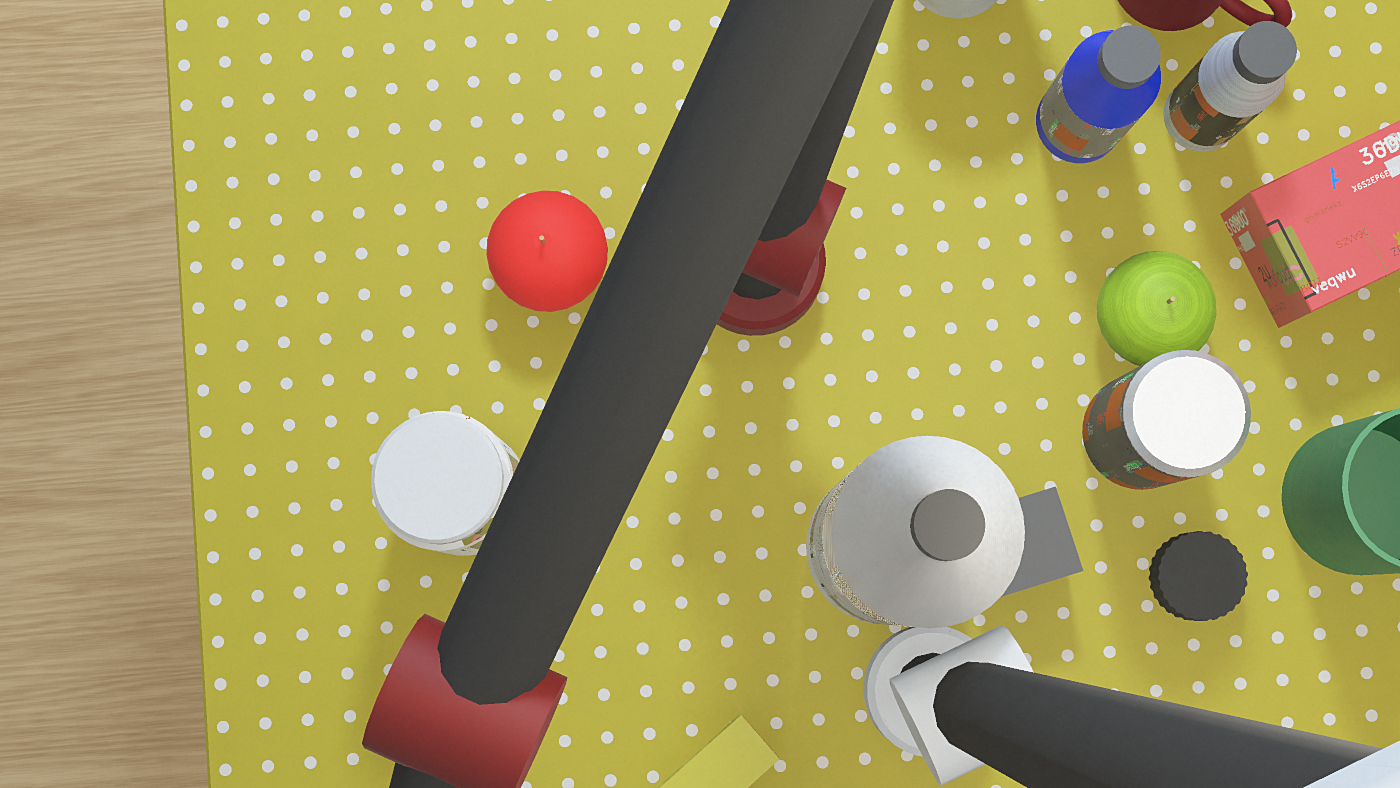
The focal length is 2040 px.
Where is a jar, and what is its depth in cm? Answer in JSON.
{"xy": [441, 481], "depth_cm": 103.4}
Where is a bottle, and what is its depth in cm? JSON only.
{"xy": [917, 535], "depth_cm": 85.3}
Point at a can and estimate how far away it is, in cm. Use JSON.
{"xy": [1167, 421], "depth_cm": 104.8}
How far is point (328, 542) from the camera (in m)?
1.163
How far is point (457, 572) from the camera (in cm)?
116.1
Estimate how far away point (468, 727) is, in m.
0.816
